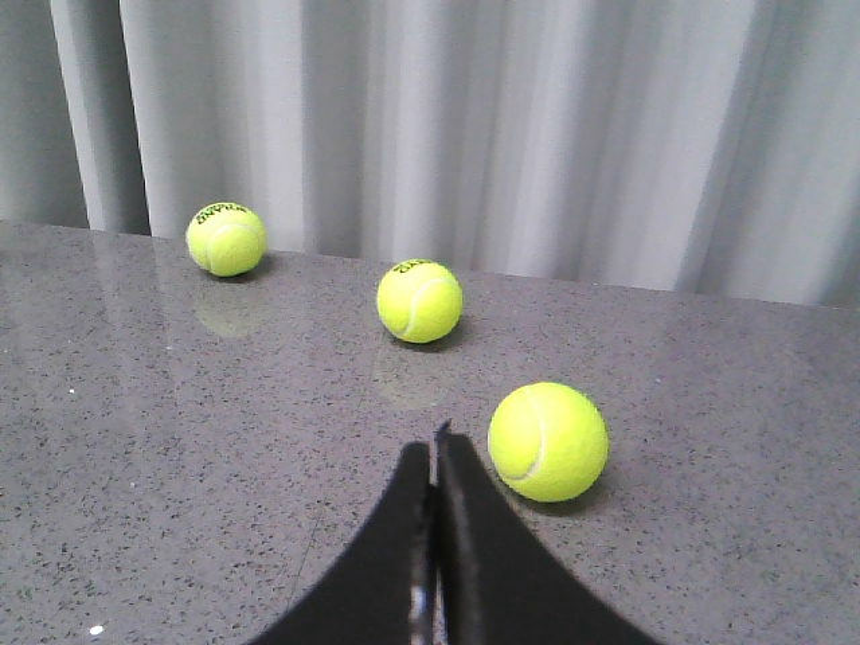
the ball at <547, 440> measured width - 7 cm
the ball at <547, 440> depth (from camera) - 35 cm
